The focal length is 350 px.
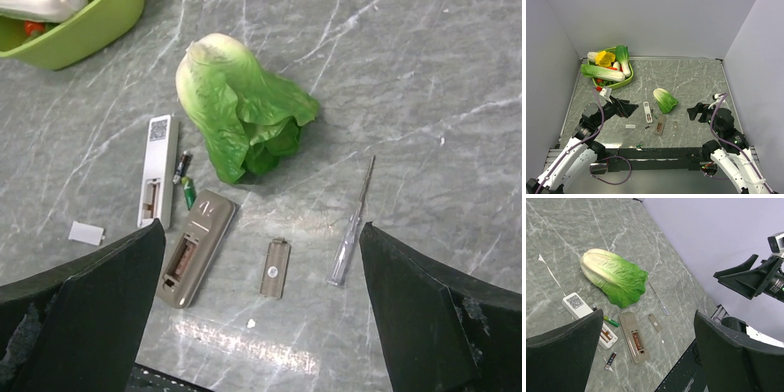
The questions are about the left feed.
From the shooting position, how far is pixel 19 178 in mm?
579

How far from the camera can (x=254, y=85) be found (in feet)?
1.10

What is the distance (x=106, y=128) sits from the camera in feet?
1.73

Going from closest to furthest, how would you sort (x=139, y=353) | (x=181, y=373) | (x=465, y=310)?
1. (x=465, y=310)
2. (x=181, y=373)
3. (x=139, y=353)

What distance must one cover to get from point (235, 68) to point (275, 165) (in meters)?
0.11

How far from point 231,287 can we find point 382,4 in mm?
368

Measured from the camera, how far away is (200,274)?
384 mm

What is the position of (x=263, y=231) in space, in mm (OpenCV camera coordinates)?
(3, 38, 380)

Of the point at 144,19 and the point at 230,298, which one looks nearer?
the point at 230,298

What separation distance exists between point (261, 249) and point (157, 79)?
1.008 feet

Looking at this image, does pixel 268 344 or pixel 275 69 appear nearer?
pixel 268 344

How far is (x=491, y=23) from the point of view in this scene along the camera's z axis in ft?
1.11

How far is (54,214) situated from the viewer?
0.52 metres

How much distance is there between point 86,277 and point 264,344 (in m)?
0.29

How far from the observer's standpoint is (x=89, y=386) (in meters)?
0.09

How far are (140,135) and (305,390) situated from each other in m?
0.38

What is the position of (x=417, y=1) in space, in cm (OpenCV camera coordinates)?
(17.7, -22.0, 37.8)

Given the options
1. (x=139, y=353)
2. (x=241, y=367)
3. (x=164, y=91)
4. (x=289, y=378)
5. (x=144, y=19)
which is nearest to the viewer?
(x=289, y=378)

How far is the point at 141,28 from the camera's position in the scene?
0.56 m

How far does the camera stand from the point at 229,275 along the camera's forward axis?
38.2 centimetres

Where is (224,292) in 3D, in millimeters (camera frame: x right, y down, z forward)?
(-39, 105, 379)

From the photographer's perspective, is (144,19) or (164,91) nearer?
(164,91)

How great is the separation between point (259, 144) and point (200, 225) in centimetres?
11.5
